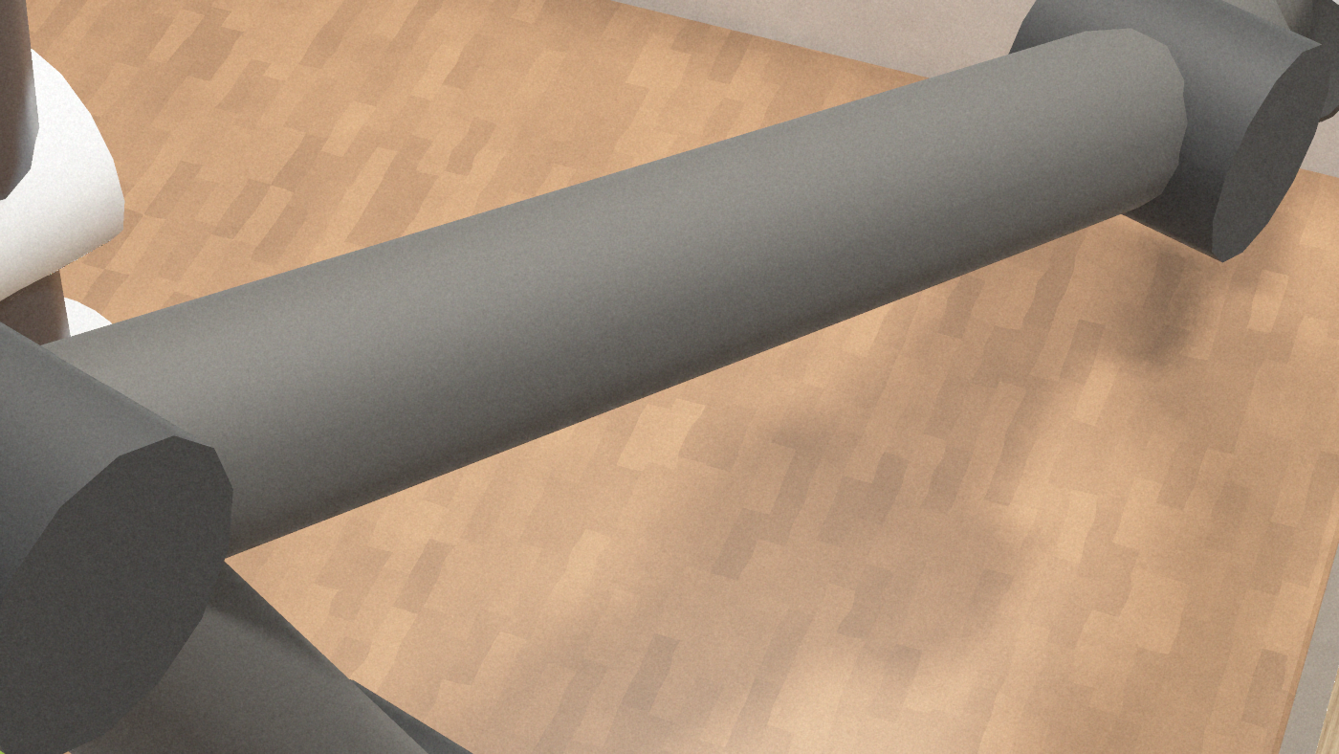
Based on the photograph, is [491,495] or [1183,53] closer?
[1183,53]

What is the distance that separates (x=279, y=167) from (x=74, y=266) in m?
0.09

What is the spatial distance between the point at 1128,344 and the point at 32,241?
1.364 ft

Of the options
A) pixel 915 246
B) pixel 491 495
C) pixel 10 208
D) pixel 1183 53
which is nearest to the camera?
pixel 915 246

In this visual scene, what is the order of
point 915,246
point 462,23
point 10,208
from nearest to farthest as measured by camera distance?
1. point 915,246
2. point 10,208
3. point 462,23

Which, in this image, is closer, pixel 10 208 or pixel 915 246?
pixel 915 246

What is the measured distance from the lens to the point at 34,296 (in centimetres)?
109.4

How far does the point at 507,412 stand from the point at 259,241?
1.787 ft

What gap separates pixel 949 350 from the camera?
3.980 ft

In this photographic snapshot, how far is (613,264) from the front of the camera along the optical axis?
0.75 m

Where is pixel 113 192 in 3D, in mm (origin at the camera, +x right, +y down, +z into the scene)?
(-187, -62, 1079)

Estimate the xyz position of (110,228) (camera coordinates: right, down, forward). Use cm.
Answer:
(-19.0, -5.1, 109.0)

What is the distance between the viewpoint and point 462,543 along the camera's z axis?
1143 millimetres

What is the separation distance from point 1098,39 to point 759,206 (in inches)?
7.20

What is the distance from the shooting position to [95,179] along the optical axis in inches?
42.17

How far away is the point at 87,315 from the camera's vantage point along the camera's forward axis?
46.06 inches

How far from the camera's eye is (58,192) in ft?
3.49

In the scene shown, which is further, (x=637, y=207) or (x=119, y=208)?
(x=119, y=208)

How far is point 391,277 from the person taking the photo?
706mm

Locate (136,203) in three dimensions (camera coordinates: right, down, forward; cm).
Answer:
(-21.0, -6.8, 126.2)

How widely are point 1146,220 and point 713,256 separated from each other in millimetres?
230

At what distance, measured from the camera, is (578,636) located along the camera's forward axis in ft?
3.66

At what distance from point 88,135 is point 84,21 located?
0.28 metres
